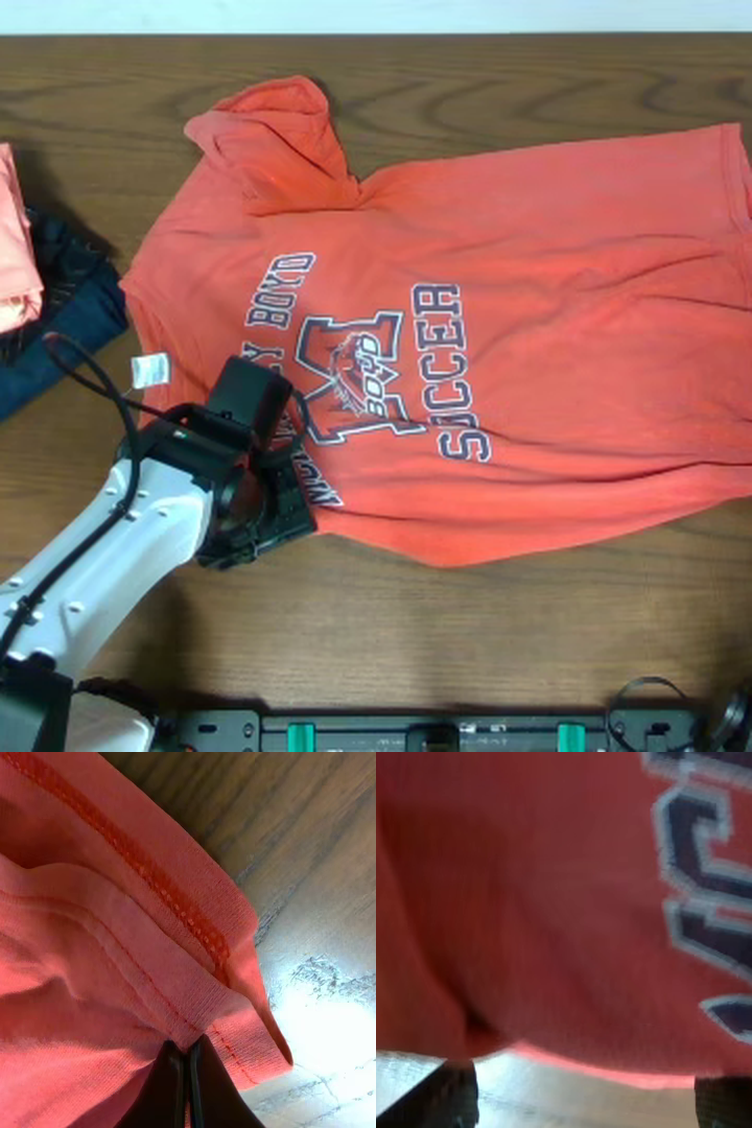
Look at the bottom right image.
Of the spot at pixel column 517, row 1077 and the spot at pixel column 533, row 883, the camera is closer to the spot at pixel column 533, row 883.
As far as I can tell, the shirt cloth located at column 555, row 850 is 0.080 metres from the camera.
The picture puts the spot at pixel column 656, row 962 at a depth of 0.090 metres.
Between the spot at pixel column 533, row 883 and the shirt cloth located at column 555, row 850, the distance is 0.008 metres.
